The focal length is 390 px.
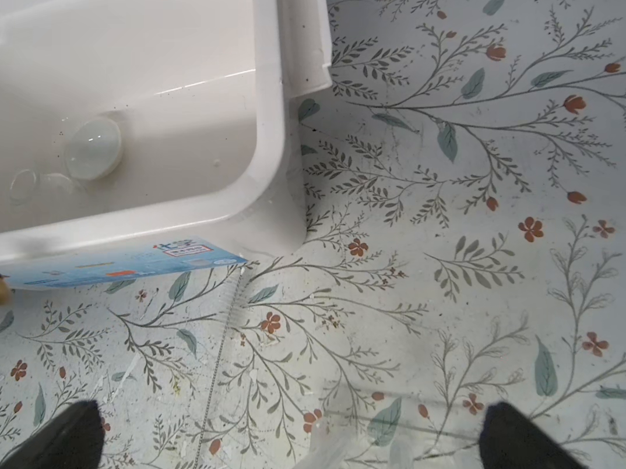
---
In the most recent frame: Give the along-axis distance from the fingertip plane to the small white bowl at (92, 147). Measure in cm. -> 32.6 cm.
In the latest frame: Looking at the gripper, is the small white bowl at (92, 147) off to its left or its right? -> Left.
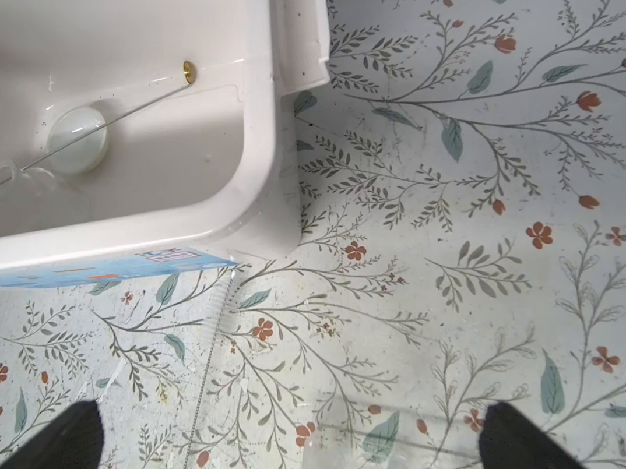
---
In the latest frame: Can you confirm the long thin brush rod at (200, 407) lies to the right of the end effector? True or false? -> False.
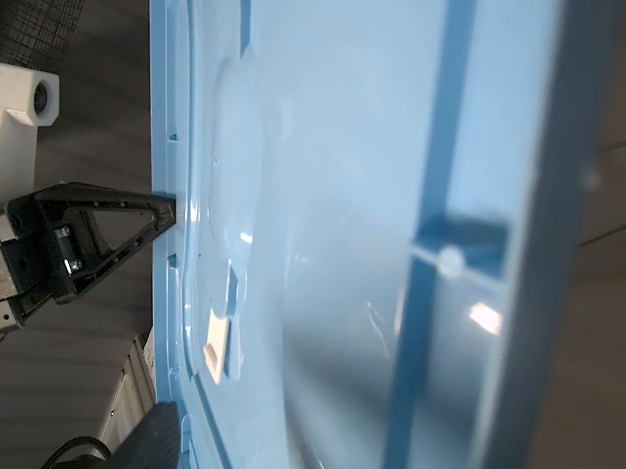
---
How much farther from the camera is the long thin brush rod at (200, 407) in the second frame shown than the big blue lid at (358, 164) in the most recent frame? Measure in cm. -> 22.4 cm.
